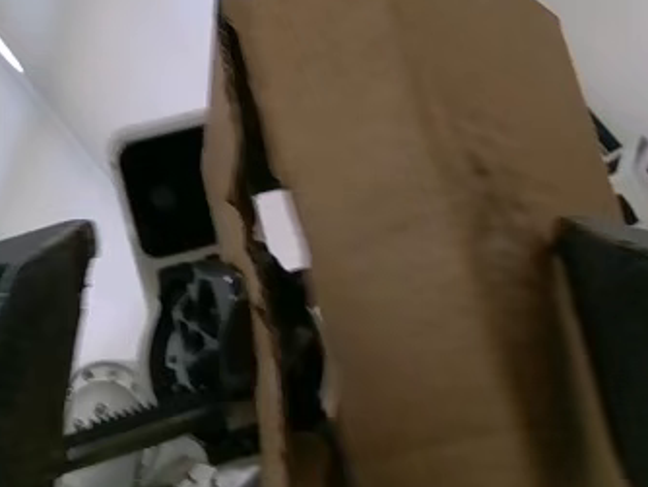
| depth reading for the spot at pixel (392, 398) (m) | 0.10 |
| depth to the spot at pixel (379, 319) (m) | 0.10 |
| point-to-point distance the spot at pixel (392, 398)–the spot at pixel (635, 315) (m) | 0.03 |
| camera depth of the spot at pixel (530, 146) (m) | 0.11 |
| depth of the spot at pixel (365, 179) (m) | 0.10 |
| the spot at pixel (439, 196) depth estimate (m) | 0.09 |
